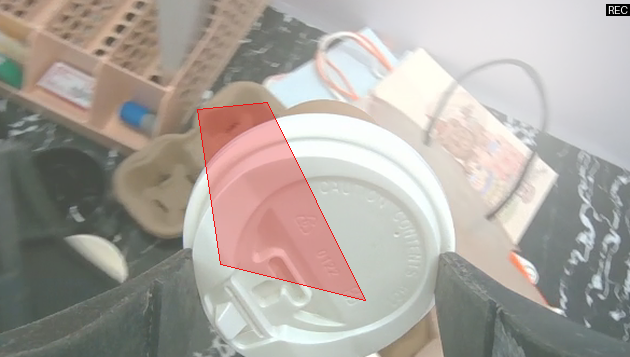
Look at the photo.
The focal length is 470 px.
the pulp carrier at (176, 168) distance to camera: 57.2 cm.
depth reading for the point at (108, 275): 22.9 cm.
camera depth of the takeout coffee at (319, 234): 14.0 cm.
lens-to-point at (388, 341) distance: 15.2 cm.
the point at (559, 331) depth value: 7.8 cm.
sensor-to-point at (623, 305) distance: 59.8 cm.
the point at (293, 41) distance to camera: 69.5 cm.
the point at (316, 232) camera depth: 14.0 cm.
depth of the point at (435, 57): 68.5 cm.
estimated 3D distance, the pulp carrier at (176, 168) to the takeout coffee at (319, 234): 46.4 cm.
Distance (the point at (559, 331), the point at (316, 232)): 7.6 cm.
